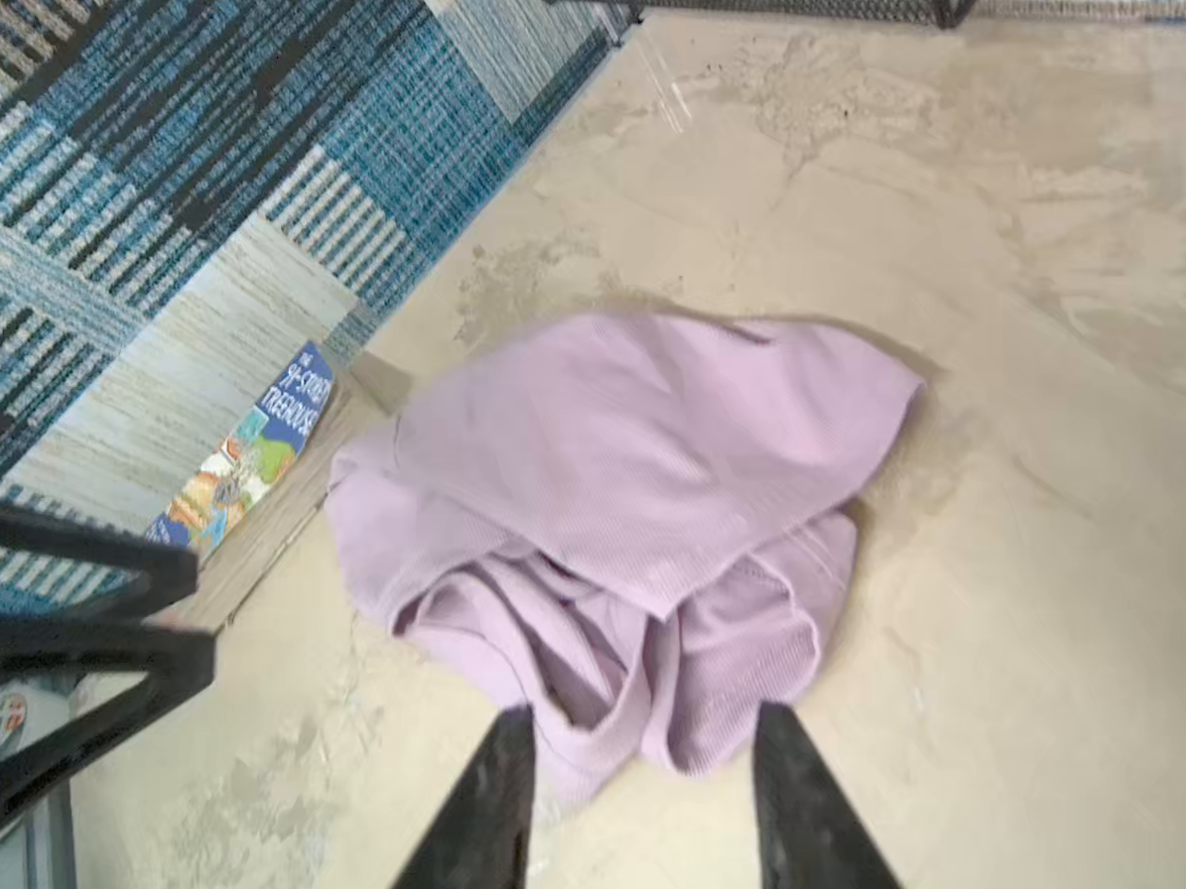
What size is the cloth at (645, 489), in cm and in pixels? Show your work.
Real size ≈ 23.1 cm
Edges: (471, 680), (798, 322)
Size in pixels = √((798 - 471)² + (680 - 322)²) = 485 px
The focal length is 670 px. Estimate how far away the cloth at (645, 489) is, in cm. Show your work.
Depth = focal length · real size / size in pixels = 670 · 23.1 / 485 = 31.9 cm
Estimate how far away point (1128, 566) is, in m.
0.233
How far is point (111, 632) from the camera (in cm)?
16.6
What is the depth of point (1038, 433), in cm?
27.0
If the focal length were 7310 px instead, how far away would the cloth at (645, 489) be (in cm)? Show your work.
Depth = focal length · real size / size in pixels = 7310 · 23.1 / 485 = 348.2 cm
